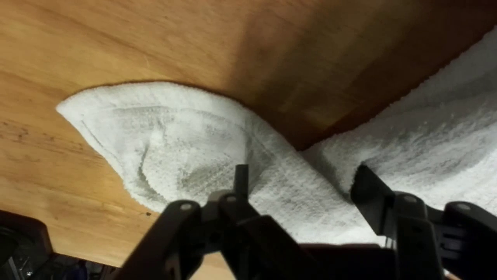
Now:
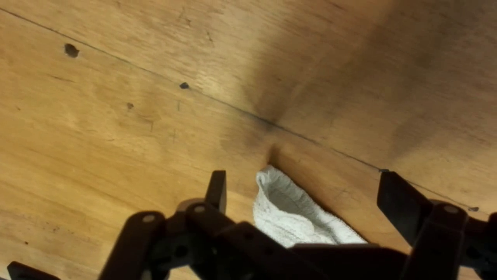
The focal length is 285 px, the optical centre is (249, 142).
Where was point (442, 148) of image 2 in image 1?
out of view
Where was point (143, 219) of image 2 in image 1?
on the gripper
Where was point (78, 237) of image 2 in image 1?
[62, 146]
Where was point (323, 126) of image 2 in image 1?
out of view
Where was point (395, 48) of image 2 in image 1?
out of view
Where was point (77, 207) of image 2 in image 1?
[54, 81]
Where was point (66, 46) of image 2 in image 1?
out of view
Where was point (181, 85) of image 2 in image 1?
out of view
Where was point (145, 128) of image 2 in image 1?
out of view
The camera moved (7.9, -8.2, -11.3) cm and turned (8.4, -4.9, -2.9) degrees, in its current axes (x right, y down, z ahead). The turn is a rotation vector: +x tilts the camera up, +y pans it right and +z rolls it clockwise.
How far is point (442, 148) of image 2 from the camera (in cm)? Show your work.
Same point in image 1: out of view, so can't triangulate
Estimated depth ≈ 17.1 cm
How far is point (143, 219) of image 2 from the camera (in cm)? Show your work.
Same point in image 1: it moves with the camera, so can't triangulate
Estimated depth ≈ 10.5 cm
